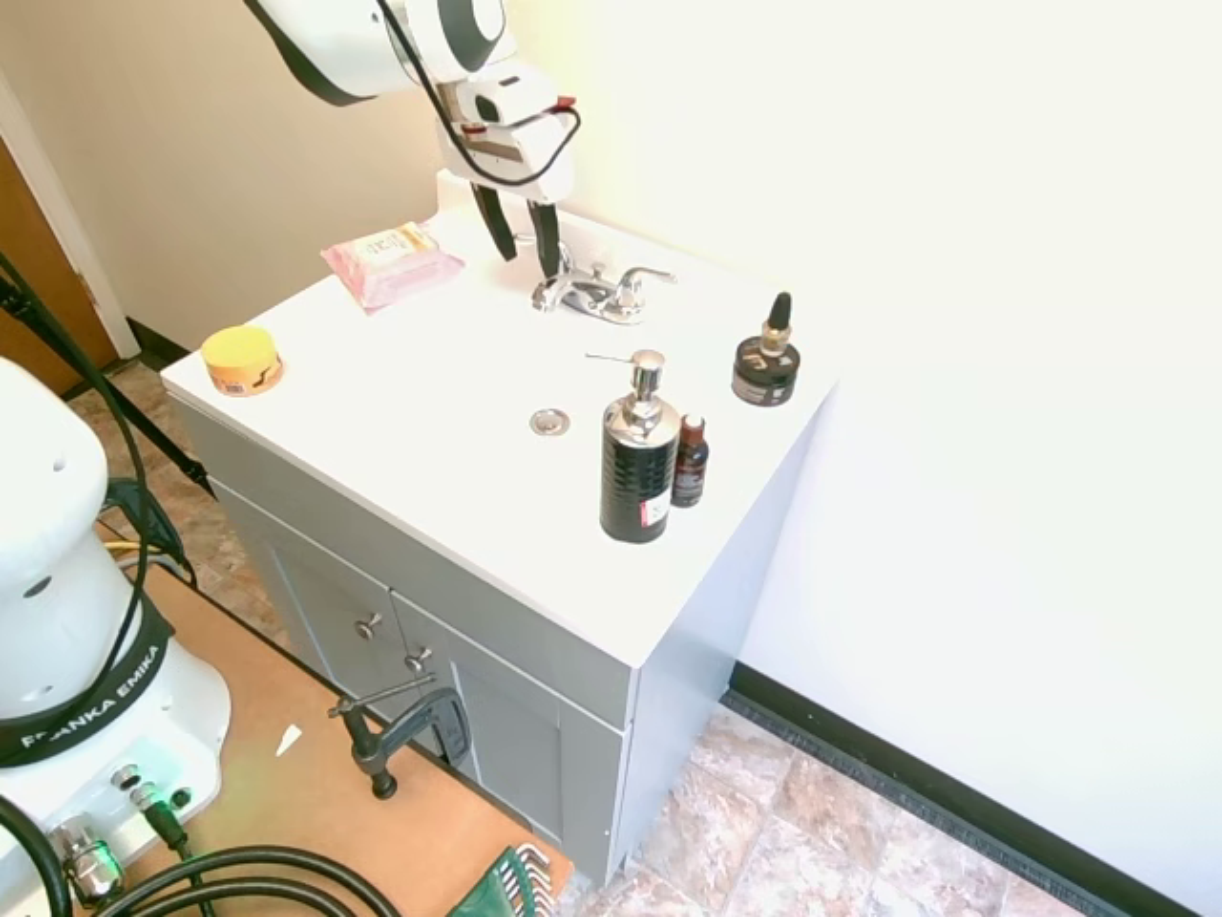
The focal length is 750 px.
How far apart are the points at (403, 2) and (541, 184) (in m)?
0.19
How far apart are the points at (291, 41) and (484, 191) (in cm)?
26.6
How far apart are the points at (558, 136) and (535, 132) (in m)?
0.03
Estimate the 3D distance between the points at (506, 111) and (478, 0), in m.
0.10
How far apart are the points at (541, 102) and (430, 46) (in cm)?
12.6
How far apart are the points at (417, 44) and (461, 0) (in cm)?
4.9
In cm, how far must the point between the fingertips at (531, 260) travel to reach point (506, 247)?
4.1
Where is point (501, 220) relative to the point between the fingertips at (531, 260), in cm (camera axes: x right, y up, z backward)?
-3.5, 4.6, 0.2
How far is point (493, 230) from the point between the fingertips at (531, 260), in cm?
5.8
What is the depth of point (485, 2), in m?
0.62
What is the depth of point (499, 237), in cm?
87.8
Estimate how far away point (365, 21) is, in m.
0.60
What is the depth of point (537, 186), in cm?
73.7
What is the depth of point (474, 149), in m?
0.79
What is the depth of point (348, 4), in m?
0.60
